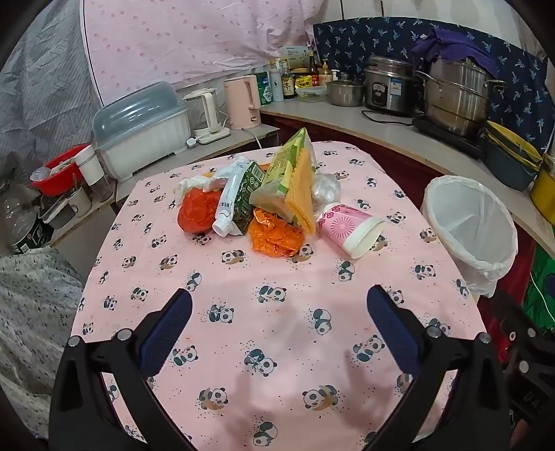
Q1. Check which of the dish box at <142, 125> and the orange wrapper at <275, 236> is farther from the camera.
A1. the dish box

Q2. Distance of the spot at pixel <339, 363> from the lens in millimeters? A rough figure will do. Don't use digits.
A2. one hundred eighty-nine millimetres

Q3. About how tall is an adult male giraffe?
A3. about 5 to 5.5 metres

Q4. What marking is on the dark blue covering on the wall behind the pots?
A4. It has a scattered pattern of small, light-coloured shapes.

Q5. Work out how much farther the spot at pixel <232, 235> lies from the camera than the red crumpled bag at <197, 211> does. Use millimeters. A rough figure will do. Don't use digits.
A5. forty-eight millimetres

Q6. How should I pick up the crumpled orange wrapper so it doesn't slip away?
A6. pinch a raised fold gently

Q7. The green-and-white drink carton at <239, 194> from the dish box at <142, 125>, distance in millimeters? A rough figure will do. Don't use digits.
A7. five hundred eighty-six millimetres

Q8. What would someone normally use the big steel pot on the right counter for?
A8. cooking or steaming food

